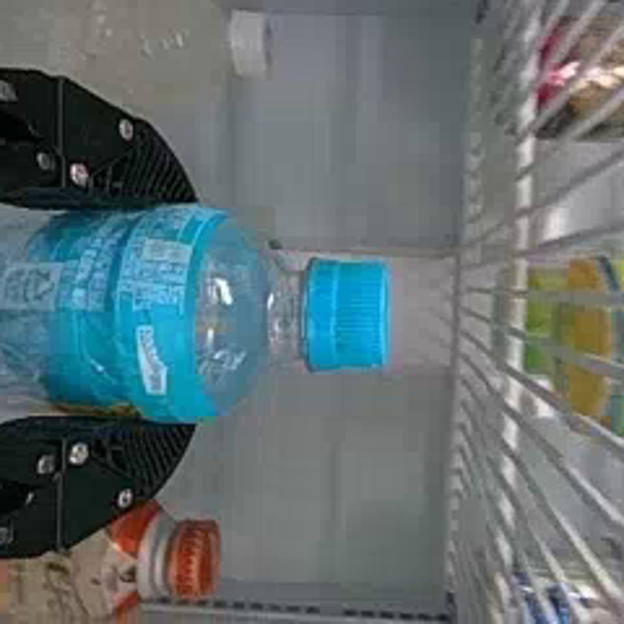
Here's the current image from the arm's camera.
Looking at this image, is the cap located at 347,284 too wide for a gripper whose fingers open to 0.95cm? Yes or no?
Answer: yes
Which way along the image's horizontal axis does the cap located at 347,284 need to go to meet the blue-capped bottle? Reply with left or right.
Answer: left
